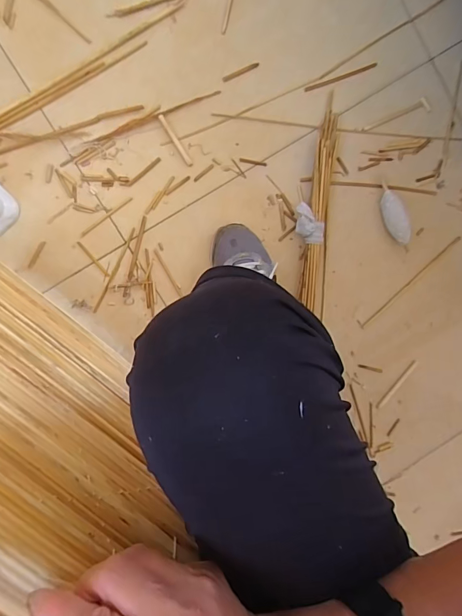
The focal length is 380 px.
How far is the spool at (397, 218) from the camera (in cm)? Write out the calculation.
Edge pixels: (382, 183), (406, 246)
Real size: about 11.2 cm
Size in pixels = sqrt((406 - 382)^2 + (246 - 183)^2) = 67 px
Depth = focal length * real size / size in pixels = 380 * 11.2 / 67 = 63.5 cm
